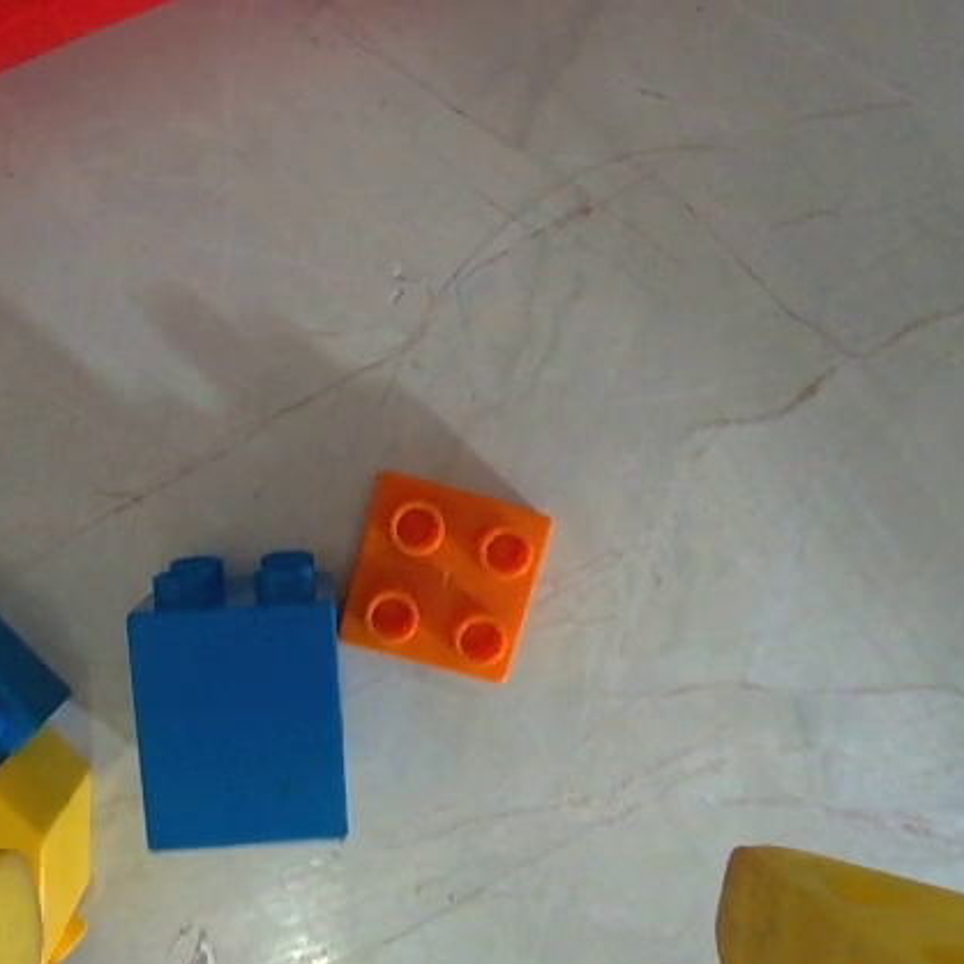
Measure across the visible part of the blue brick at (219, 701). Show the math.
Physical span ~ 3.1 cm
Endpoints: (135, 706), (340, 695)
Span in the image = sqrt((340 - 135)**2 + (706 - 695)**2) = 205 px
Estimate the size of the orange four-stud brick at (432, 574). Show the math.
Physical span ~ 3.2 cm
Endpoints: (355, 554), (531, 600)
Span in the image = sqrt((531 - 355)**2 + (600 - 554)**2) = 182 px
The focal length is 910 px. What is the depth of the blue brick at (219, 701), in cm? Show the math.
Depth = focal length * physical span / span in the image = 910 * 3.1 / 205 = 13.8 cm
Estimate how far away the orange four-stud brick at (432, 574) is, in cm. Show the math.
Depth = focal length * physical span / span in the image = 910 * 3.2 / 182 = 16.0 cm
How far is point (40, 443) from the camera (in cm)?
16.3
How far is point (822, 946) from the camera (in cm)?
7.3
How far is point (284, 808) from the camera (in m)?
0.14
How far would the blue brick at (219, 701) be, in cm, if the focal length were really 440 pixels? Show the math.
Depth = focal length * physical span / span in the image = 440 * 3.1 / 205 = 6.7 cm
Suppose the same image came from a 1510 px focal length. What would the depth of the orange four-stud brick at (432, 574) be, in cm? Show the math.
Depth = focal length * physical span / span in the image = 1510 * 3.2 / 182 = 26.5 cm
